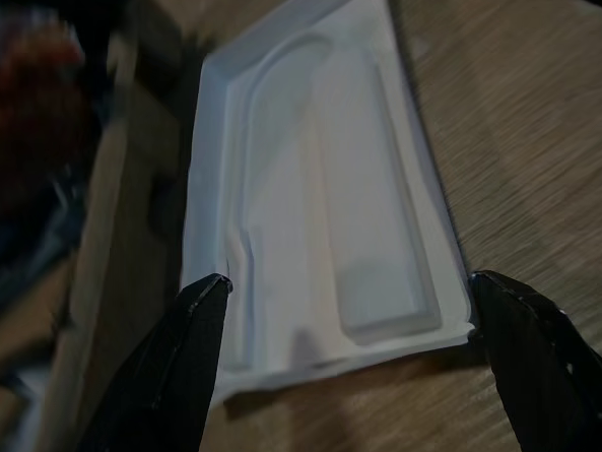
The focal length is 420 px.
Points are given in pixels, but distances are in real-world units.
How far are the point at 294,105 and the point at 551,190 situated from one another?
0.117 m

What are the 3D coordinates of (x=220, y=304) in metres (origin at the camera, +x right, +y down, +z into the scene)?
(-0.019, 0.019, 0.100)

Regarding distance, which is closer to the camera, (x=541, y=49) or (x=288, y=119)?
(x=541, y=49)

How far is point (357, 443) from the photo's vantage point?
12.3cm

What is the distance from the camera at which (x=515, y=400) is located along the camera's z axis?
84mm

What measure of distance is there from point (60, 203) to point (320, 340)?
14.6 cm

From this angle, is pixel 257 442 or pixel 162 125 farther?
pixel 162 125

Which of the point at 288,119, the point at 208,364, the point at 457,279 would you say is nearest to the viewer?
the point at 208,364

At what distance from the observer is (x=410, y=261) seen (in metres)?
0.130

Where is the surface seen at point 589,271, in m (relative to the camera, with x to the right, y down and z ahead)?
(0.077, 0.012, 0.108)

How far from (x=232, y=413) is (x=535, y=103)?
15.3 centimetres

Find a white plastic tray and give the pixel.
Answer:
(325, 191)

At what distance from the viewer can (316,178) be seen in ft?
0.547

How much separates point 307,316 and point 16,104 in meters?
0.171

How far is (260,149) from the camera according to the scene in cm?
20.0

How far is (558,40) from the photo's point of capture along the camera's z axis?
140 mm

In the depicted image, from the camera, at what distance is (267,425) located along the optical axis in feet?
0.470

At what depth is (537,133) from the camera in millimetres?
131
